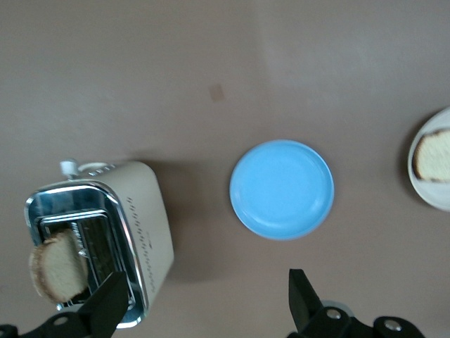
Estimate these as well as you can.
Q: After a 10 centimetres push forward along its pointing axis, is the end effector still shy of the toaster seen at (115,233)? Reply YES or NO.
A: YES
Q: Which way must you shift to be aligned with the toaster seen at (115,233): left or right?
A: left
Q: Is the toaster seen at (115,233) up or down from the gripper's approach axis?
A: down
